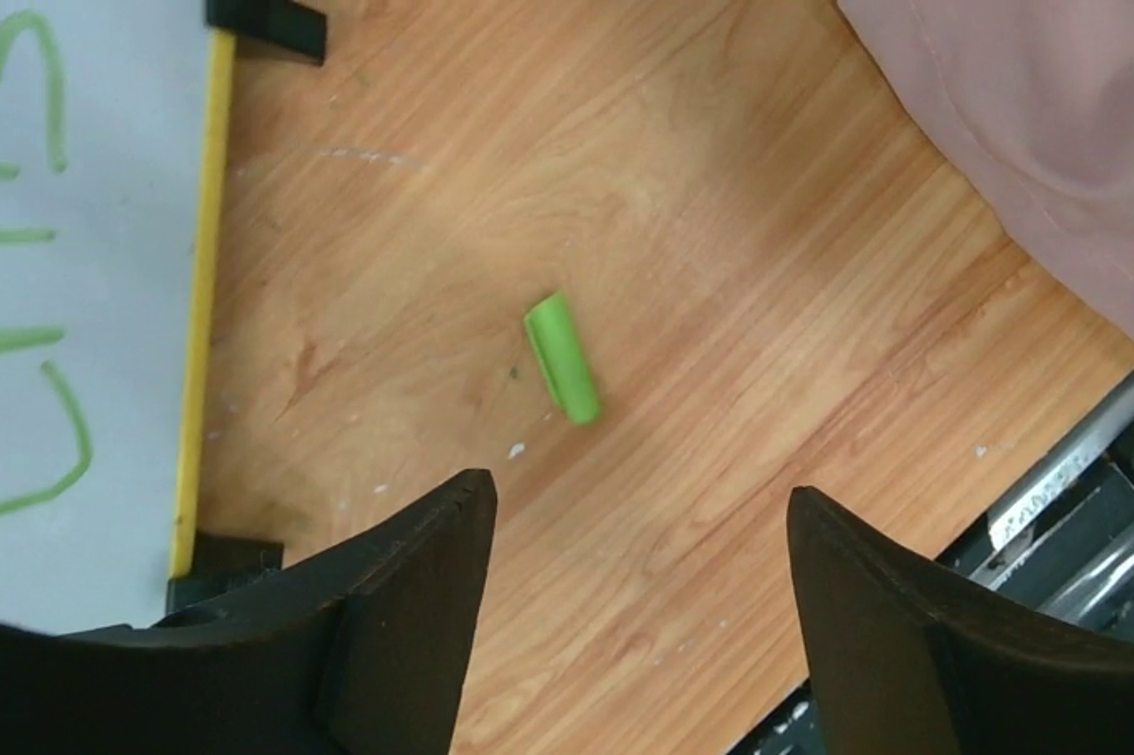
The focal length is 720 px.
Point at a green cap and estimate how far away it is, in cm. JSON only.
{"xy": [552, 333], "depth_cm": 22.5}
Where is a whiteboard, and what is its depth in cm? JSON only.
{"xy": [62, 78], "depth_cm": 16.0}
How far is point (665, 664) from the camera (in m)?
0.260
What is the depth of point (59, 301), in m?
0.169
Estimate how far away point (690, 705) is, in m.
0.264
